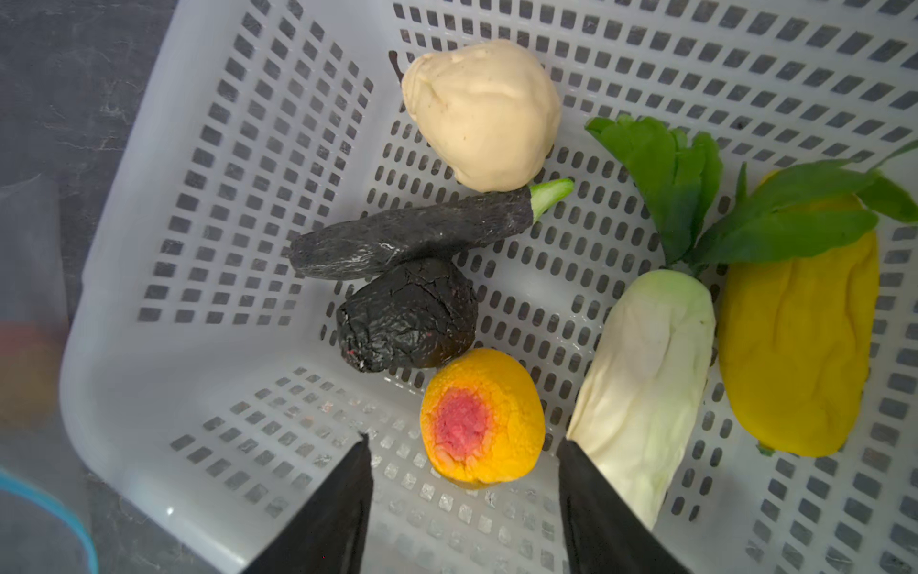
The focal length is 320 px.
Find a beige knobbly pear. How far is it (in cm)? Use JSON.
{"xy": [482, 115], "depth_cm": 14.4}
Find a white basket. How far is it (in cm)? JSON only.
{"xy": [148, 149], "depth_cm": 13.8}
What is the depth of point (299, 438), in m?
0.16
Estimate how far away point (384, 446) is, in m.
0.18
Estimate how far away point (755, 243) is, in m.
0.14
